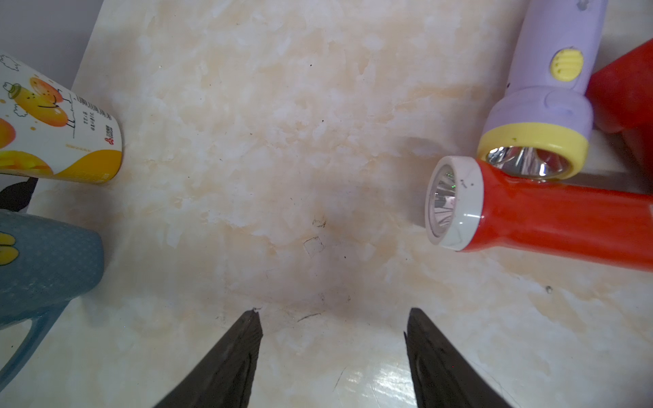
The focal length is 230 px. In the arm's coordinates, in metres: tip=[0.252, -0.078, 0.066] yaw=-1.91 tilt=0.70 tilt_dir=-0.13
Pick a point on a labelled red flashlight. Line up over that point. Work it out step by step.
Labelled red flashlight: at (486, 208)
Going straight down, the gripper lands at: (343, 298)
Error right in the picture ≈ 0.070 m
Error up in the picture ≈ 0.045 m
Picture right, in the arm's axes = (cos(yaw), sin(yaw)) = (cos(-1.91), sin(-1.91)) = (-0.333, -0.943)
Picture up, in the arm's axes = (-sin(yaw), cos(yaw)) = (0.943, -0.333)
Move = error right × picture right + error up × picture up = 0.070 × (-0.333, -0.943) + 0.045 × (0.943, -0.333) = (0.019, -0.081) m
New position = tip + move = (0.252, -0.078) + (0.019, -0.081) = (0.271, -0.159) m
Distance to move = √(0.019² + (-0.081)²) = 0.083 m
Lined up already (within 0.02 m)? 0.083 ≥ 0.02, so no
